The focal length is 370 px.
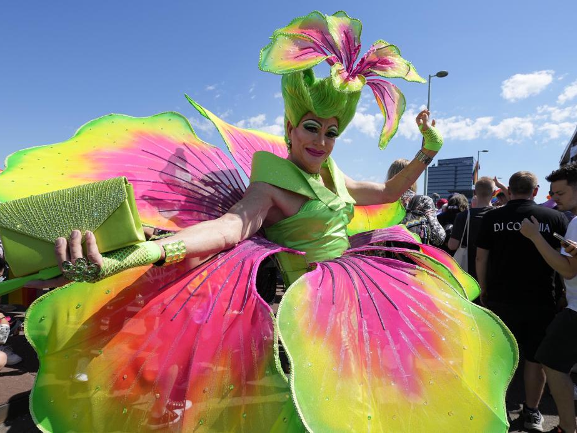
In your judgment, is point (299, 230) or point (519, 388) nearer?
point (299, 230)

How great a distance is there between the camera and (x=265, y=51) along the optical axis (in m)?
1.40

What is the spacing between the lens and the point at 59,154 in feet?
4.82

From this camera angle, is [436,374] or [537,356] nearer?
[436,374]

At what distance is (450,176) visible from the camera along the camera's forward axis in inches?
1589

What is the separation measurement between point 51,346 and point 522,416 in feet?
9.26

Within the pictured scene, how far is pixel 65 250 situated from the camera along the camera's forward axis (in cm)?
87

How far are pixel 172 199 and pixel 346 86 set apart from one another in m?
0.83

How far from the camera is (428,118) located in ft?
6.29

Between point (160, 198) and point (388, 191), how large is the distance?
1215 millimetres

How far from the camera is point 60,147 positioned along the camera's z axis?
1500 mm

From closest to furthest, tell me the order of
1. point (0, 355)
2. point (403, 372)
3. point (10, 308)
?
point (403, 372) < point (0, 355) < point (10, 308)

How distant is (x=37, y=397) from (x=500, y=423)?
4.21 feet

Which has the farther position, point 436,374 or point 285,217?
point 285,217

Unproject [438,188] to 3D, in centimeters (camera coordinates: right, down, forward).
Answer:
(1653, -307, 4079)

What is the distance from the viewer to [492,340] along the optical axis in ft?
3.77

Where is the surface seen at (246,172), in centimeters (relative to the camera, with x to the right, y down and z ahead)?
(-20, -21, 178)

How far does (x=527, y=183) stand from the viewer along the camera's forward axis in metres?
2.57

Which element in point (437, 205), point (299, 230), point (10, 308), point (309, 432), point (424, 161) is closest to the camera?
point (309, 432)

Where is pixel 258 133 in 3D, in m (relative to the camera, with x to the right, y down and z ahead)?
(-0.18, -0.49, 2.21)

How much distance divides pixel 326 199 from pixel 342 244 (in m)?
0.22

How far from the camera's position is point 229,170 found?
182 centimetres

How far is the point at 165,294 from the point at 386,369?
701 millimetres
